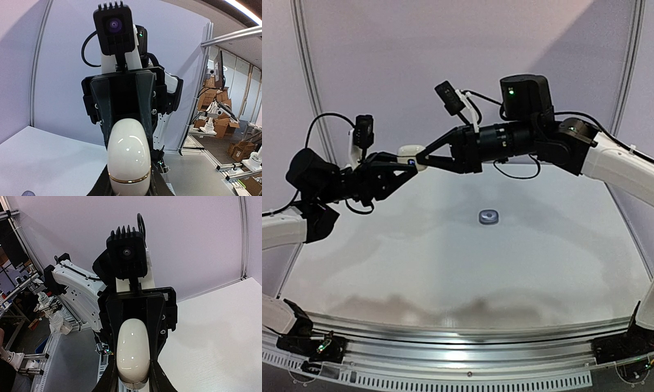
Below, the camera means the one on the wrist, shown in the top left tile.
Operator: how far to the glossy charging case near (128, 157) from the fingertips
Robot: around 3.9 centimeters
